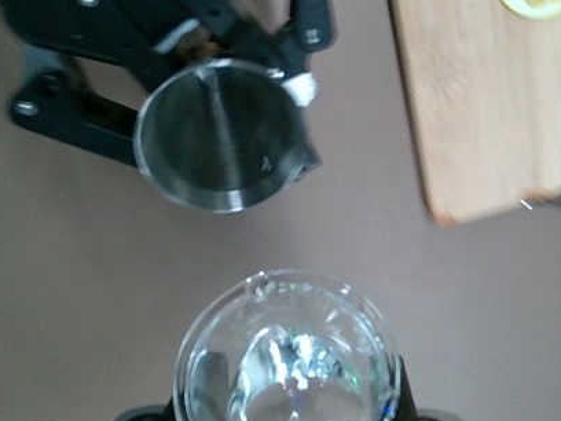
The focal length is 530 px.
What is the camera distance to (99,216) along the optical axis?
337 mm

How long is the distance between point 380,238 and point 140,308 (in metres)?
0.167

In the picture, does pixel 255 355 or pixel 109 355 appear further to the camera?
pixel 109 355

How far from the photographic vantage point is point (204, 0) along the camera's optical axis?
152 millimetres

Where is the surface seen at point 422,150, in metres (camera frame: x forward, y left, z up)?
(0.313, -0.086, 0.036)

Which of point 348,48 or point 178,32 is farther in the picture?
point 348,48

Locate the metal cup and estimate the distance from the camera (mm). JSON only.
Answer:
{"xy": [220, 141], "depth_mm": 175}

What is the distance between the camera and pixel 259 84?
162 millimetres

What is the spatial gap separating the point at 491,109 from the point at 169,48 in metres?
0.212

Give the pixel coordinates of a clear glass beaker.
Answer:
[288,387]

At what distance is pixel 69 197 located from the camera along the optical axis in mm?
330

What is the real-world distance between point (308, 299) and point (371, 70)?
17.7 centimetres

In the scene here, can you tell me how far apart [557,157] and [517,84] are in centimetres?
6.0

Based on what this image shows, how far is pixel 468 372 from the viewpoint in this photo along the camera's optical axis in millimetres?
422

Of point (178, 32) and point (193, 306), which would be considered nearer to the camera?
point (178, 32)

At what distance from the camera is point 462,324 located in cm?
39.9

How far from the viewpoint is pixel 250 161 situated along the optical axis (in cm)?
18.0

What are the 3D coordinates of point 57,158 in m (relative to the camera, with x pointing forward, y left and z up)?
(0.318, 0.127, 0.030)

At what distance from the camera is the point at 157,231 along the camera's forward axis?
344mm
